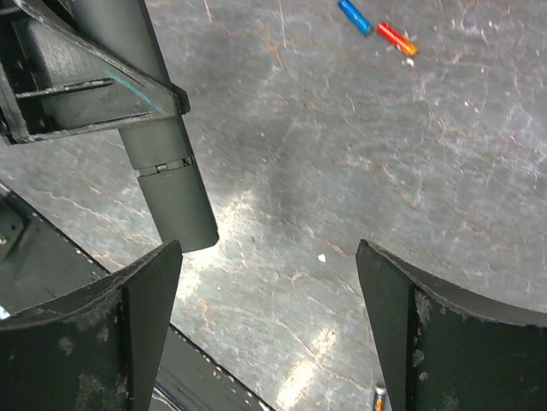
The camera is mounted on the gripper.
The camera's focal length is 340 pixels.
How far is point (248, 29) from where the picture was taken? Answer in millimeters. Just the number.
348
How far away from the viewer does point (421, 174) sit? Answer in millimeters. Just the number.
307
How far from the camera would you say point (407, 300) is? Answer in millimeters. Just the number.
94
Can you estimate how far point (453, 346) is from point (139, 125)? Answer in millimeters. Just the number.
185
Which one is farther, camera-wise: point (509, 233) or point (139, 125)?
point (509, 233)
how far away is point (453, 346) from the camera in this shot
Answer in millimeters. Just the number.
71
